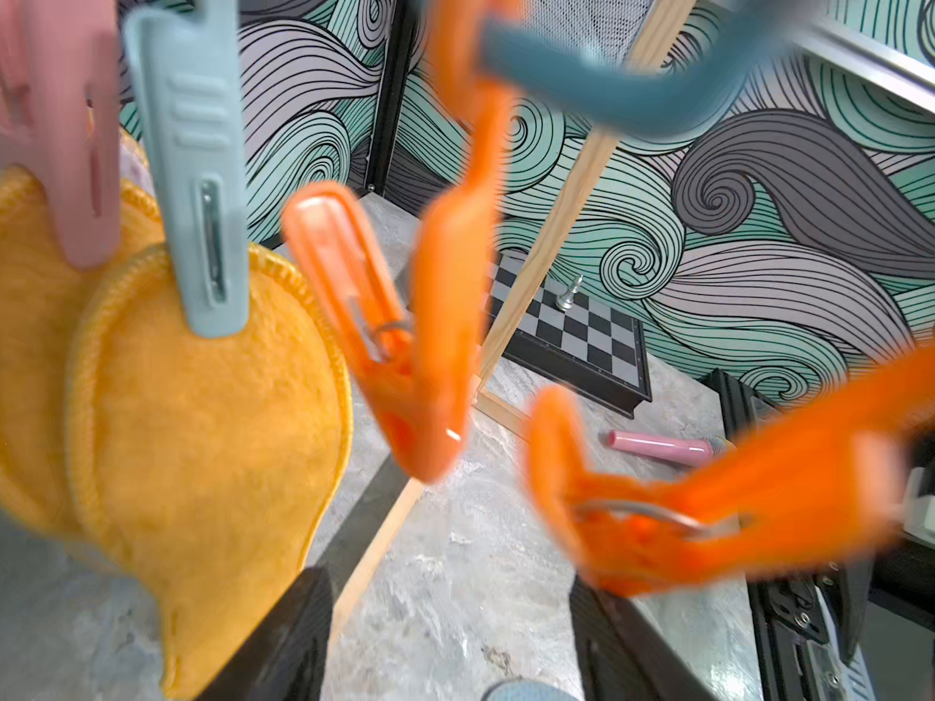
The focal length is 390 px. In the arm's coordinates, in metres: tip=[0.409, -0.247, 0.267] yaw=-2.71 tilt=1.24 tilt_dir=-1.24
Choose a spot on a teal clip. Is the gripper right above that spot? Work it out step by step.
Teal clip: pixel (205, 239)
Going straight down, the gripper lands at: (349, 696)
Gap right in the image ≈ -0.072 m
Gap up in the image ≈ 0.057 m
Image right, in the arm's axes = (cos(yaw), sin(yaw)) = (cos(-2.71), sin(-2.71)) = (-0.908, -0.418)
Image up, in the arm's axes = (-sin(yaw), cos(yaw)) = (0.418, -0.908)
Move = gap right · image right + gap up · image up = -0.072 · (-0.908, -0.418) + 0.057 · (0.418, -0.908) = (0.089, -0.022) m
New position = tip + move = (0.409, -0.247) + (0.089, -0.022) = (0.498, -0.269) m
Distance to move = √(0.089² + (-0.022)²) = 0.092 m
Lined up (within 0.02 m)? 0.092 ≥ 0.02, so no
